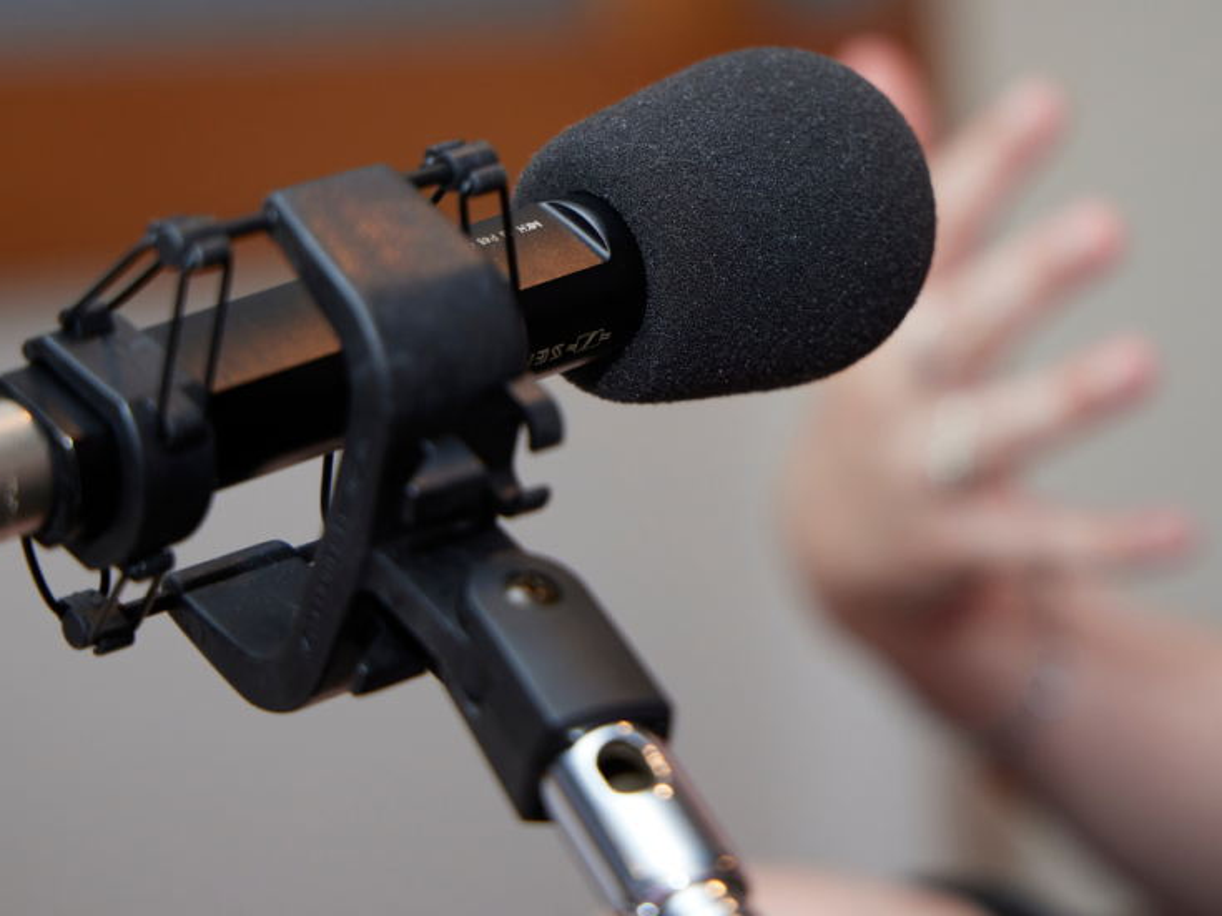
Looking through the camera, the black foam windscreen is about 373 mm away.
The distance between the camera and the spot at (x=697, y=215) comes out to 368 mm.
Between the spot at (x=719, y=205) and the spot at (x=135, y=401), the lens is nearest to the spot at (x=135, y=401).
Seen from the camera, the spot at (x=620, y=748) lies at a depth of 319 mm.
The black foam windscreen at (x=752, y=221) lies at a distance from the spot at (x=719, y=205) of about 7 mm.
